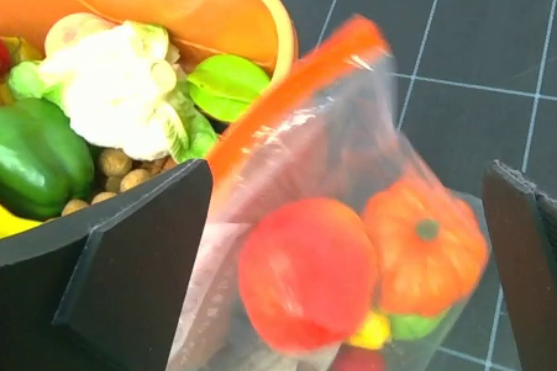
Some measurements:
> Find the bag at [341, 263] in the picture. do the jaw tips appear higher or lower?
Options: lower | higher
higher
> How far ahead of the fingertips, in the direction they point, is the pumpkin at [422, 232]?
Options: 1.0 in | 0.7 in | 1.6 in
1.6 in
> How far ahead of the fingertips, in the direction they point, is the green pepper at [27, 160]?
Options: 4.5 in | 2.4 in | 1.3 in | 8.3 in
4.5 in
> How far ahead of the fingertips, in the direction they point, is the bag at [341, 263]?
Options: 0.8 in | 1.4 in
0.8 in
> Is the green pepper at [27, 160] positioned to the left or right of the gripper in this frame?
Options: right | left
left
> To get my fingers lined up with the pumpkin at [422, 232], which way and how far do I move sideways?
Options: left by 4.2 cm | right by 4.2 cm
right by 4.2 cm
